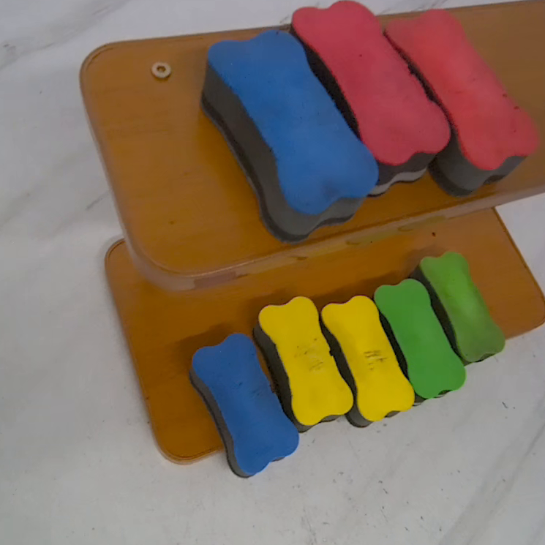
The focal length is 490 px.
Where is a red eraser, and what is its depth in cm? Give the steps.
Location: (398, 119)
Edge pixels: (328, 7), (424, 168)
Span in the image = sqrt((424 - 328)**2 + (168 - 7)**2) = 187 px
True span ~ 6.9 cm
Depth = focal length * true span / span in the image = 490 * 6.9 / 187 = 18.1 cm
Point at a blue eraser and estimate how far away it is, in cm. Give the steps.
Location: (227, 372)
Edge pixels: (212, 346), (270, 462)
Span in the image = sqrt((270 - 212)**2 + (462 - 346)**2) = 130 px
True span ~ 6.6 cm
Depth = focal length * true span / span in the image = 490 * 6.6 / 130 = 24.9 cm
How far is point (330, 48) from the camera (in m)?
0.181
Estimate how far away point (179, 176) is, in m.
0.173
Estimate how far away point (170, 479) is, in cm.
27.2
